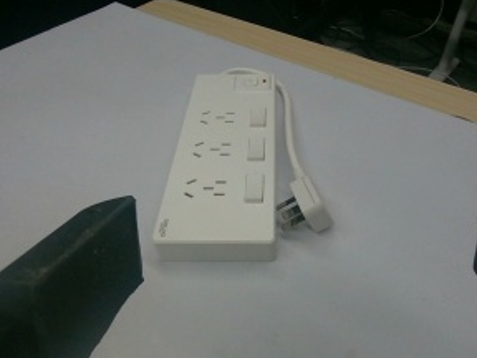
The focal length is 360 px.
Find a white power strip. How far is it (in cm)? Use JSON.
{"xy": [216, 224], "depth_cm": 25.6}
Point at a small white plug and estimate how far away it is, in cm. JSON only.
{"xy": [300, 208], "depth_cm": 25.7}
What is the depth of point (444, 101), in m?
0.430
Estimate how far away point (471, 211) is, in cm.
29.1
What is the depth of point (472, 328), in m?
0.228
